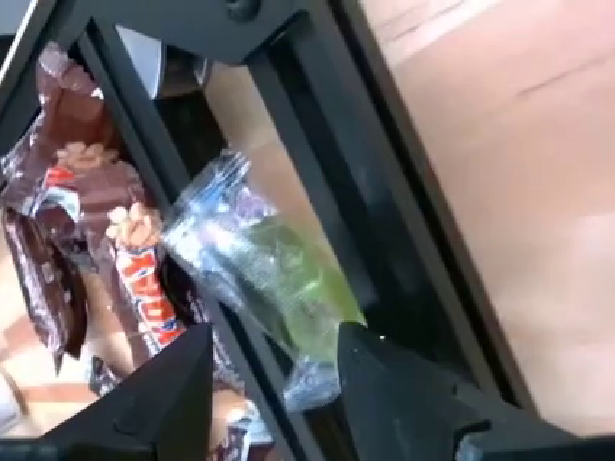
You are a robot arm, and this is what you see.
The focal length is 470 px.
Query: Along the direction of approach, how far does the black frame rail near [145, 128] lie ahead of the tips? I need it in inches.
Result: 1.7 inches or so.
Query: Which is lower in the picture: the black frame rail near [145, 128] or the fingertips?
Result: The fingertips are lower in the picture.
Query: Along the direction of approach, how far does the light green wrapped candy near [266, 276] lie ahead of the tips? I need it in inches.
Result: 0.8 inches or so.
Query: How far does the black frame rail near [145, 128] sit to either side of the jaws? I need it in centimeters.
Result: Something like 3.7 centimeters to the left.
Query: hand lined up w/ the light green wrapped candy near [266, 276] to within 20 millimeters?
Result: yes
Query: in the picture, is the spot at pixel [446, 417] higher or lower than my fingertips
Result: The spot at pixel [446, 417] is lower in the picture.
